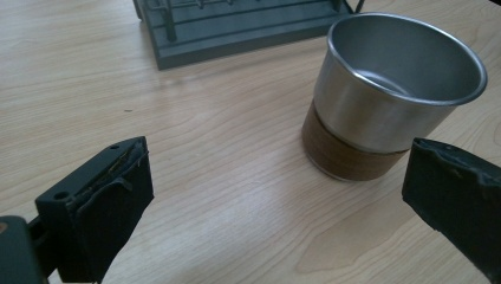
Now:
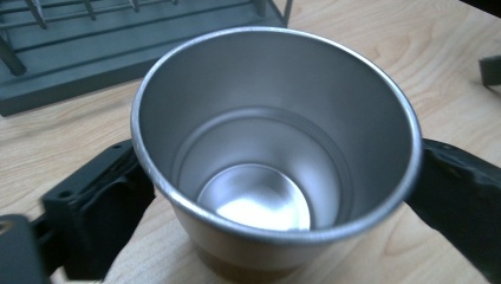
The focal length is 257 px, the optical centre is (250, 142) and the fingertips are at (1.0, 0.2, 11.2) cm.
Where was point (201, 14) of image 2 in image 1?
[288, 7]
